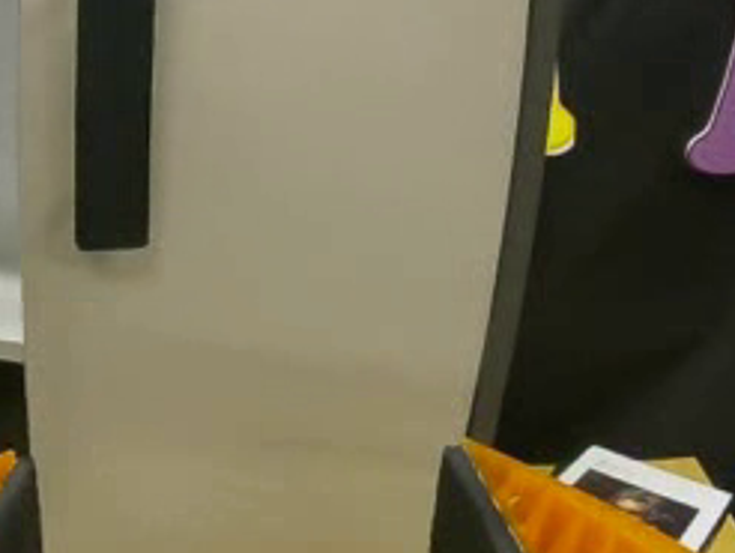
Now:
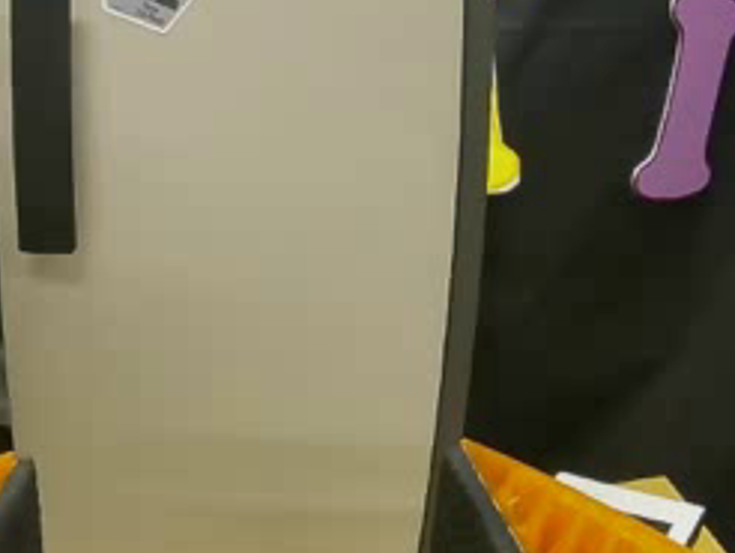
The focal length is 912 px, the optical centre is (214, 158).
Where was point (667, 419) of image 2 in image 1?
[703, 398]
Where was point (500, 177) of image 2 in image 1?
[557, 139]
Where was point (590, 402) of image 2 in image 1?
[630, 374]
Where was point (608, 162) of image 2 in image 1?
[663, 134]
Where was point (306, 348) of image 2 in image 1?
[350, 301]
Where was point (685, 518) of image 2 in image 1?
[711, 503]
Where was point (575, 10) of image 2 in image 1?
out of view
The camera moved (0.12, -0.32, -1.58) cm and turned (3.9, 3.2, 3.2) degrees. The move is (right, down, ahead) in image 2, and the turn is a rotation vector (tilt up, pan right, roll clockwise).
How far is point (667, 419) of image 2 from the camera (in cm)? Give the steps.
In image 1: (703, 398)
Lens distortion: too large to triangulate
Depth ≈ 106.3 cm
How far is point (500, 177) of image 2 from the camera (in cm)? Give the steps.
In image 1: (557, 139)
Lens distortion: too large to triangulate
Depth ≈ 101.1 cm
